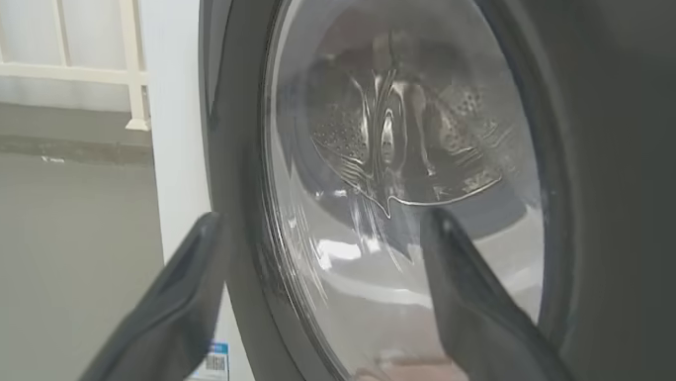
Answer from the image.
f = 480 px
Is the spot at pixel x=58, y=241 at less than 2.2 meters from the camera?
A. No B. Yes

B. Yes

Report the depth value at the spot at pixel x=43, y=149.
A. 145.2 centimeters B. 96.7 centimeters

A. 145.2 centimeters

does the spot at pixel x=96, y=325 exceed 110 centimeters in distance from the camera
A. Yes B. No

B. No

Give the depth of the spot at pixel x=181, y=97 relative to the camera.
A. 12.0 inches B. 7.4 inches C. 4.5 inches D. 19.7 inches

D. 19.7 inches

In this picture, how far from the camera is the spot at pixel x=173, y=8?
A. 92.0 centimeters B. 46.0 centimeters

B. 46.0 centimeters

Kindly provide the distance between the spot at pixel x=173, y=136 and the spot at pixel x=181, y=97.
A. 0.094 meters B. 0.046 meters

B. 0.046 meters

